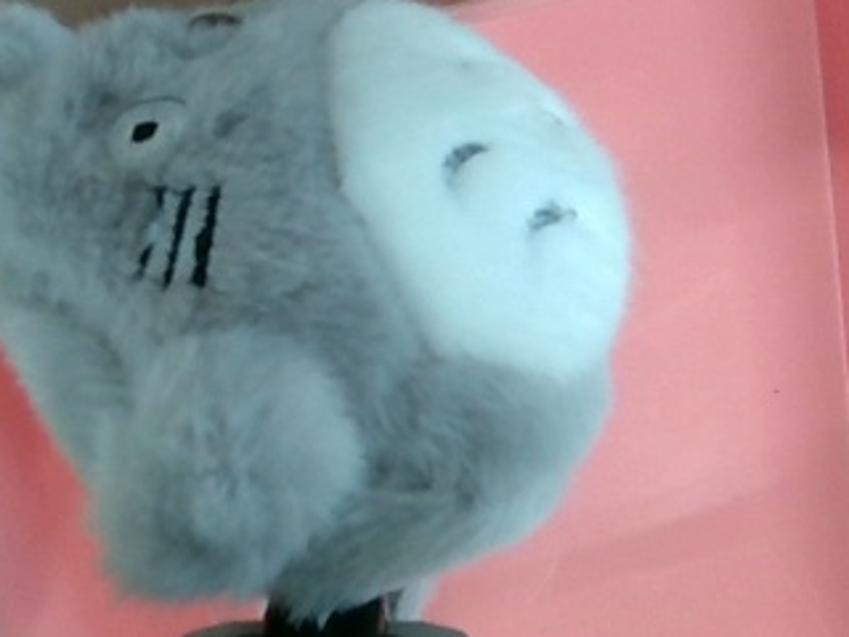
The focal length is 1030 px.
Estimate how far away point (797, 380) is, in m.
0.322
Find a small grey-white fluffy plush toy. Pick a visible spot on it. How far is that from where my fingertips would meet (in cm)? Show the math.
Where the fingertips would meet: pixel (336, 574), depth ≈ 16.4 cm
Small grey-white fluffy plush toy: pixel (295, 242), depth ≈ 12.1 cm
Ahead = object depth - fingertip depth = 12.1 - 16.4 = -4.3 cm
Right of the fingertips ≈ -0.2 cm
Down from the fingertips ≈ -5.5 cm
Straight-line distance = sqrt(ahead^2 + right^2 + down^2) = sqrt((-4.3)^2 + (-0.2)^2 + (-5.5)^2) = 7.0 cm
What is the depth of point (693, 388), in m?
0.320
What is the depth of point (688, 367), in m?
0.317
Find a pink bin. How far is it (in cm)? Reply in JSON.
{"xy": [826, 534], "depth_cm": 34.5}
